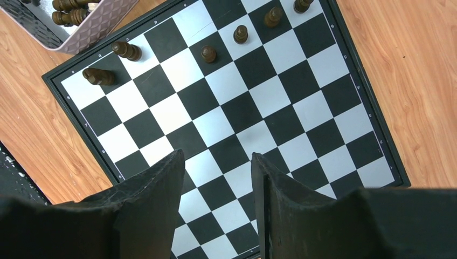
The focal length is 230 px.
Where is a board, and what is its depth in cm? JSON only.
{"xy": [278, 102], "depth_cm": 25.7}
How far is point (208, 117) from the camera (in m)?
0.260
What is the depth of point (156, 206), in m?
0.088
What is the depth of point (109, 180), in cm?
29.7
